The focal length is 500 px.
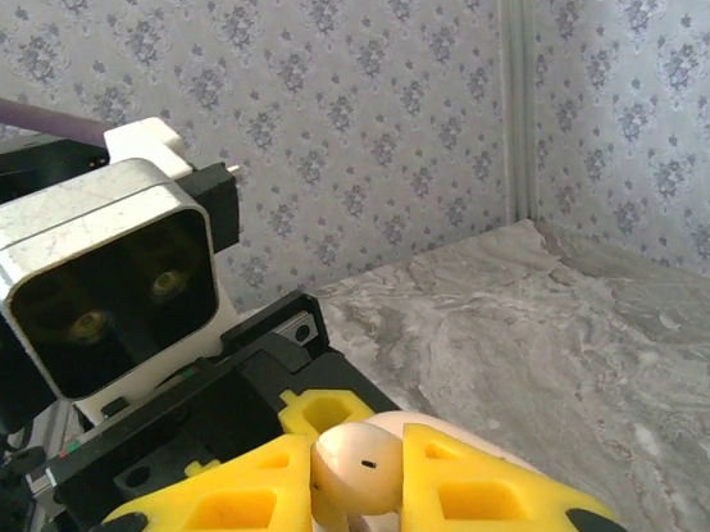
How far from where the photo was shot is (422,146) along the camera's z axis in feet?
2.559

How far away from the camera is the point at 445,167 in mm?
807

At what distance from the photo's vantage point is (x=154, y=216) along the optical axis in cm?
9.8

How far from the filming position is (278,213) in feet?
2.377

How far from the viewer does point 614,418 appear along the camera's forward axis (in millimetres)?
409

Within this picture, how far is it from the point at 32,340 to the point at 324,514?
0.208ft

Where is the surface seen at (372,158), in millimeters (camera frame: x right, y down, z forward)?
(26, -162, 754)

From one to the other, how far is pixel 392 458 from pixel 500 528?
0.082ft

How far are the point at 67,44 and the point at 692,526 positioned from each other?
0.731 meters

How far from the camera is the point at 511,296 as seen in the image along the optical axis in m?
0.613

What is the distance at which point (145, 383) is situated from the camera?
0.146 metres

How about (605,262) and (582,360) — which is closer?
(582,360)

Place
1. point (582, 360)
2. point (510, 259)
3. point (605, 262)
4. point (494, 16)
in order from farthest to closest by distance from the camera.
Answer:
point (494, 16) → point (510, 259) → point (605, 262) → point (582, 360)

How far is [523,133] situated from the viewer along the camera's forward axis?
82.1cm

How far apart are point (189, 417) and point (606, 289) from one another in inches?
22.61

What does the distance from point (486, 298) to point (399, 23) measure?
0.404m

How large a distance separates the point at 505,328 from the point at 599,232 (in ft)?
0.993

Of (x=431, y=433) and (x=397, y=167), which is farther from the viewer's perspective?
(x=397, y=167)

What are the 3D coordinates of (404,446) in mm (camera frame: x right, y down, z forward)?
(8, 30, 83)

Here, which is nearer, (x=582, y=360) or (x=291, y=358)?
(x=291, y=358)

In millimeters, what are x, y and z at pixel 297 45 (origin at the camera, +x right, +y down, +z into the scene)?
(-76, -293, 663)

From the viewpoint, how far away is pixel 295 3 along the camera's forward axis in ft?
2.116

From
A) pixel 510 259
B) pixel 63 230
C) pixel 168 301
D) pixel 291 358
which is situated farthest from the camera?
pixel 510 259
